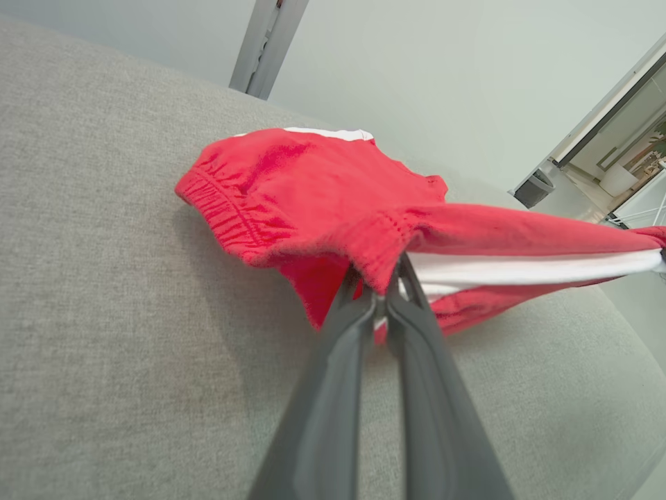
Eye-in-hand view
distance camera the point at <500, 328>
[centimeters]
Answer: Approximately 29.7 cm.
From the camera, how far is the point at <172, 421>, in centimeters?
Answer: It's about 15.0 cm away.
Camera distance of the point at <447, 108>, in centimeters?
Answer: Maybe 81.8 cm.
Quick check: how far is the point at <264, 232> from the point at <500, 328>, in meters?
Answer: About 0.238 m apart.
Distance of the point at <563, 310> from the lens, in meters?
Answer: The camera is 0.388 m from the point at <563, 310>.
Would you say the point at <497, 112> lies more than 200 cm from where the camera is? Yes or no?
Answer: No.
